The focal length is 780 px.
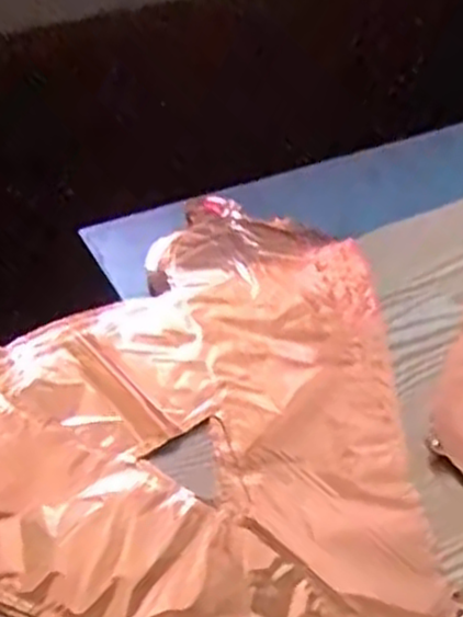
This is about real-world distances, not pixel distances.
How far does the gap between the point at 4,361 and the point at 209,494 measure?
0.540 feet

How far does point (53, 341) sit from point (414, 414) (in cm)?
24.4

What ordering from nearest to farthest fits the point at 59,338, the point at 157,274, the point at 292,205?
the point at 59,338 < the point at 157,274 < the point at 292,205

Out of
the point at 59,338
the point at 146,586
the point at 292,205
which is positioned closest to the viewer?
the point at 146,586

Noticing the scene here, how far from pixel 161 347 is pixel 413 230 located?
0.253 m

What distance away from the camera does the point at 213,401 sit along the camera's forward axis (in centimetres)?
51.3

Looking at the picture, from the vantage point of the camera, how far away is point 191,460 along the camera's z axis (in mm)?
475

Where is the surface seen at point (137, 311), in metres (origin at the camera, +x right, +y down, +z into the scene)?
(-0.067, 0.004, 0.561)

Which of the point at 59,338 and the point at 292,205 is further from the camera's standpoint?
the point at 292,205

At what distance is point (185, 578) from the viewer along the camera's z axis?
1.363 feet

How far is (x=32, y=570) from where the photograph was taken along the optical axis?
0.413 m

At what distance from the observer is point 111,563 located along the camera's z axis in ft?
1.368

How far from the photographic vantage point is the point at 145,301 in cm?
57.4

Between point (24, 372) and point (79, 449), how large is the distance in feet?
0.225

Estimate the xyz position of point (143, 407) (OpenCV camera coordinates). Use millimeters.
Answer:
(-57, 64, 501)

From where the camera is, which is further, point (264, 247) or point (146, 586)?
point (264, 247)

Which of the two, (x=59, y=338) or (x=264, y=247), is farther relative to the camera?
(x=264, y=247)

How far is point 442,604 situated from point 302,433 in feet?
0.448

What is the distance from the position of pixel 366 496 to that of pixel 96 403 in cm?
17.9

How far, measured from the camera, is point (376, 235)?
0.672 metres

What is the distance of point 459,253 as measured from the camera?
0.656 metres

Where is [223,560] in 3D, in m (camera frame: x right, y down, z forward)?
(-0.004, 0.142, 0.426)

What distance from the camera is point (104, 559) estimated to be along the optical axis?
0.419 meters
